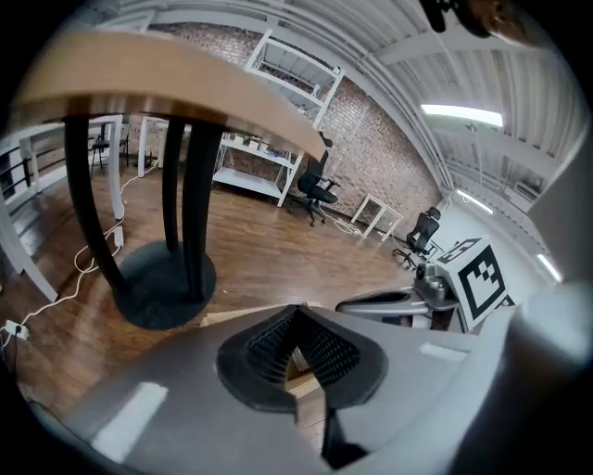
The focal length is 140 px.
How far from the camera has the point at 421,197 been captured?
320.0cm

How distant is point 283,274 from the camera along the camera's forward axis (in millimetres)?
966

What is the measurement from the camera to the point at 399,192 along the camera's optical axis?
2.940 meters

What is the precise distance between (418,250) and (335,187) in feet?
6.743

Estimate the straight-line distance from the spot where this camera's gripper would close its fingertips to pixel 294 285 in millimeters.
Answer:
866

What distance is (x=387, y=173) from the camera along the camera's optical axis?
101.24 inches

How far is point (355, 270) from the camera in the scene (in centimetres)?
143.4

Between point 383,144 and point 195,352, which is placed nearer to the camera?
point 195,352

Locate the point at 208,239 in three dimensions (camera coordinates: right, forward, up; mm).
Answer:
(-614, 901, -19)

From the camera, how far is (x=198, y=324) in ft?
1.606

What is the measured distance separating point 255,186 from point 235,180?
25.8cm

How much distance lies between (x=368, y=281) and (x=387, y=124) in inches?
112.59

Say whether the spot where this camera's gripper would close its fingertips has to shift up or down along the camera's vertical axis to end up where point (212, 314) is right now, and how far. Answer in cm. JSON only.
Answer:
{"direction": "down", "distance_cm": 20.5}

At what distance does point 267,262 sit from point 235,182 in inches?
44.80

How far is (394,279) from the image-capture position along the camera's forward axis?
1689 millimetres

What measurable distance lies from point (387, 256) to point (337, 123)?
2.508 metres

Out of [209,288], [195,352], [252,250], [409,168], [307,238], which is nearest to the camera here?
[195,352]

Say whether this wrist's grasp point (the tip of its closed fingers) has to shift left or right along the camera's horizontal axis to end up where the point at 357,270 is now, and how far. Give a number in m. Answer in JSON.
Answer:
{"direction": "right", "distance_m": 0.688}

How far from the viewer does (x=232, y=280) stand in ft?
2.453

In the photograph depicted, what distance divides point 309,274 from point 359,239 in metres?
1.645

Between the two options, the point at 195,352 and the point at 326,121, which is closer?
the point at 195,352

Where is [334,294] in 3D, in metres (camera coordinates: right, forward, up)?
(0.306, 1.015, -0.448)

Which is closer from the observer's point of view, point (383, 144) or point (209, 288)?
point (209, 288)

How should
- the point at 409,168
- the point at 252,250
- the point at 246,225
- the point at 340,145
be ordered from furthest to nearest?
1. the point at 409,168
2. the point at 340,145
3. the point at 246,225
4. the point at 252,250

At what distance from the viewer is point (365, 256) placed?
1855mm

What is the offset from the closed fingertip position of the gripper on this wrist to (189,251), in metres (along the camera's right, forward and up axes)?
(-0.341, 0.267, 0.007)

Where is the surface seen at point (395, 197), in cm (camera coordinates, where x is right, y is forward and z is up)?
(254.6, 300.0, 101.5)
